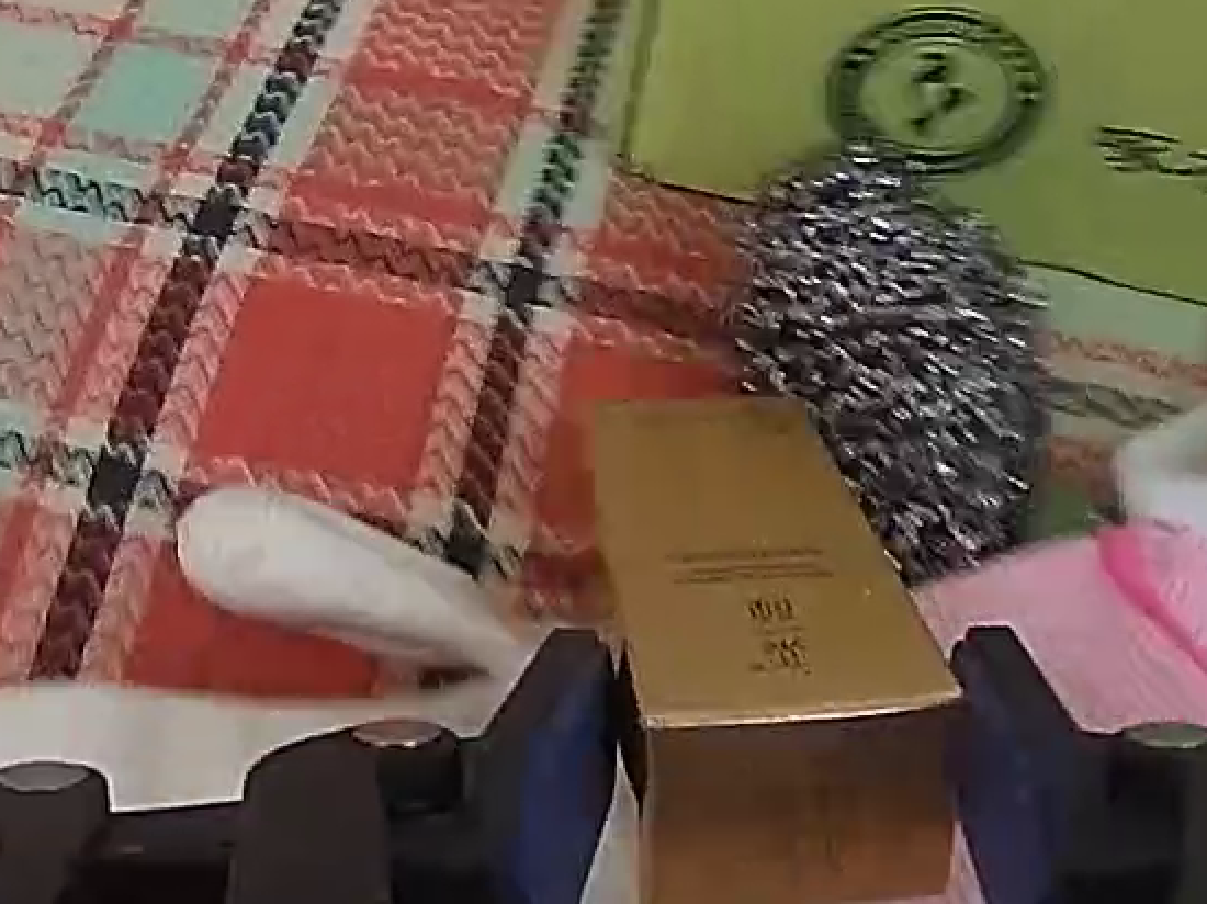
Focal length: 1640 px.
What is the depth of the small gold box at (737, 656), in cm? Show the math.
Actual size ≈ 2.7 cm
Edges: (629, 669), (932, 634)
Size in the image = √((932 − 629)² + (669 − 634)²) = 305 px
Distance from the camera = focal length × actual size / size in the image = 1640 × 2.7 / 305 = 14.5 cm
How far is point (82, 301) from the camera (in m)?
0.231
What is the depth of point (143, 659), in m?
0.197
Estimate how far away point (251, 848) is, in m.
0.084
